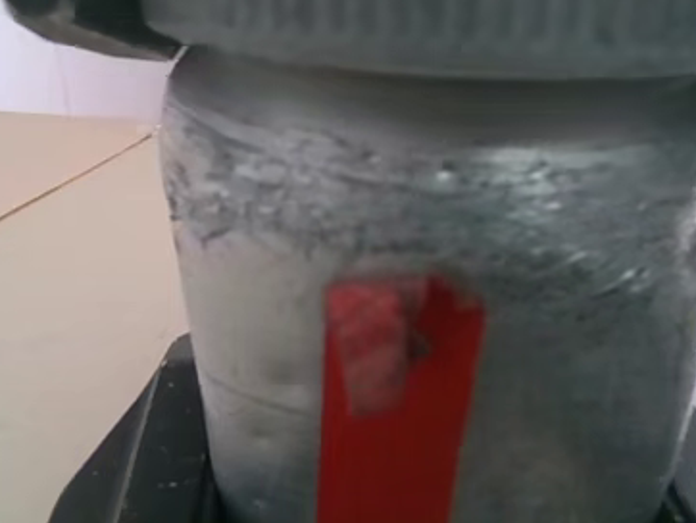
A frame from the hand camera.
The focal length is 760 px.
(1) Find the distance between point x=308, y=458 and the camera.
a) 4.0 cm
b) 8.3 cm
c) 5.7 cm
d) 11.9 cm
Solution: c)
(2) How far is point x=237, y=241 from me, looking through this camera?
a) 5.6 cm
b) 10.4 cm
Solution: a)
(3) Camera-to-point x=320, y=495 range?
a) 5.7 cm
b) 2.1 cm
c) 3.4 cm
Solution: a)
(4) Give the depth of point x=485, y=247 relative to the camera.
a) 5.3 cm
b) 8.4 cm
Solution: a)
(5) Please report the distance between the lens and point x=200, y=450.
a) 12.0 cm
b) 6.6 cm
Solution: b)
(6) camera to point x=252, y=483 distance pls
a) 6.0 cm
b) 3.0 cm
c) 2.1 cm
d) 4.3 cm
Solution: a)
